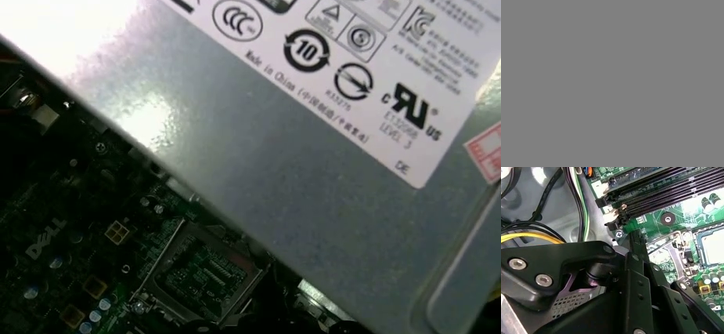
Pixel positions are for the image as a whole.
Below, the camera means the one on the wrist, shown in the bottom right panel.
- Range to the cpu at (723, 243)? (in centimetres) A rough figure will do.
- Around 15 cm.
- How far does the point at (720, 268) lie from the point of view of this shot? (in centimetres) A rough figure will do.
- That's 17 cm.
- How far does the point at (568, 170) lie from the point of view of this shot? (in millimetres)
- The point at (568, 170) sits about 141 mm away.
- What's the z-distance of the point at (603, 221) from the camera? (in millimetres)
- Estimated at 178 mm.
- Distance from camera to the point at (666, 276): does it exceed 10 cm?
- yes
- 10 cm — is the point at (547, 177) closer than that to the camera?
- no
